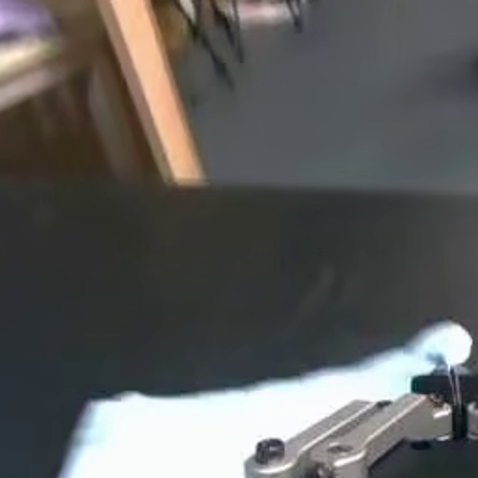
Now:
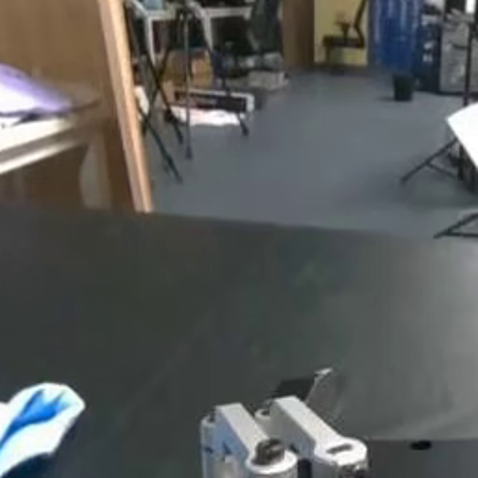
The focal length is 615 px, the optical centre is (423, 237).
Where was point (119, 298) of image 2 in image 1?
[7, 365]
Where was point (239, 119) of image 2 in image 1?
[291, 12]
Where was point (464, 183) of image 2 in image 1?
out of view
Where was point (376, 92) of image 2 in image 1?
out of view
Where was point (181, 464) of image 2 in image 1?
out of view
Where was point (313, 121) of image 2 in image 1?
[371, 7]
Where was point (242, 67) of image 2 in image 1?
out of view
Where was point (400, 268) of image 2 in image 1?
out of view
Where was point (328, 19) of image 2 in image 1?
out of view
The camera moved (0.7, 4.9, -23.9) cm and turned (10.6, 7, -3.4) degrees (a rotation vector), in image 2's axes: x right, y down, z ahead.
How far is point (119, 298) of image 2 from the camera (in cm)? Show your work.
Same point in image 1: (7, 365)
Lens distortion: too large to triangulate
Depth by eye ≈ 48.4 cm
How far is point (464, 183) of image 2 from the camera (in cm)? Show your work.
Same point in image 1: out of view, so can't triangulate
Depth by eye ≈ 346.6 cm
